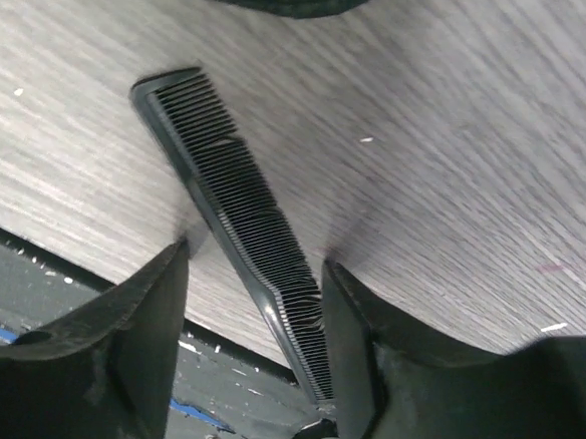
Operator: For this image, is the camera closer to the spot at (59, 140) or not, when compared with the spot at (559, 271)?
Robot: Yes.
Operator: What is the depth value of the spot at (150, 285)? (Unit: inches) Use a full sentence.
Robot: The distance from the camera to the spot at (150, 285) is 4.1 inches.
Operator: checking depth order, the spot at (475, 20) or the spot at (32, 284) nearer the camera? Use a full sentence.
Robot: Of the spot at (475, 20) and the spot at (32, 284), the one in front from the camera's view is the spot at (475, 20).
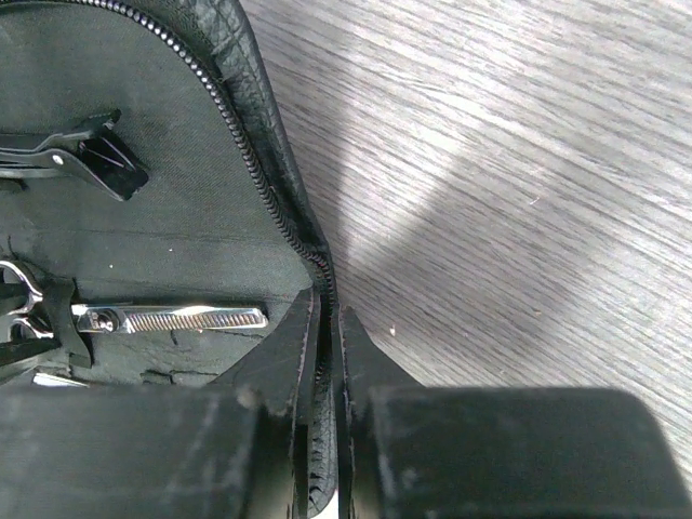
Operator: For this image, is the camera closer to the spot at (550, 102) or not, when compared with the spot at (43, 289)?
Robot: Yes.
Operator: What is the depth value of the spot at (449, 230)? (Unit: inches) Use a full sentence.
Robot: The distance from the camera to the spot at (449, 230) is 5.2 inches.
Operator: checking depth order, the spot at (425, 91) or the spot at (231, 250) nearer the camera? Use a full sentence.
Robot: Of the spot at (425, 91) and the spot at (231, 250), the one in front from the camera's view is the spot at (425, 91).
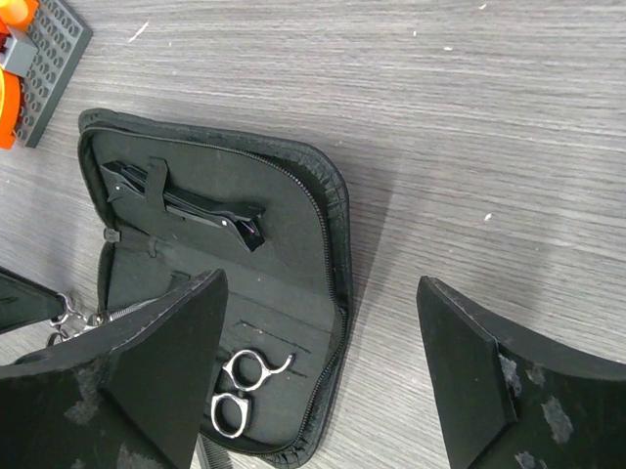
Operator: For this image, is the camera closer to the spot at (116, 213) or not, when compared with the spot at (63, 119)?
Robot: Yes.
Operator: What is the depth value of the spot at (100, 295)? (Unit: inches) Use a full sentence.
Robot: The distance from the camera to the spot at (100, 295) is 13.2 inches.
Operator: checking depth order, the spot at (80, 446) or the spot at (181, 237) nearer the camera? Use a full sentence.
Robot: Of the spot at (80, 446) and the spot at (181, 237), the one in front from the camera's view is the spot at (80, 446).
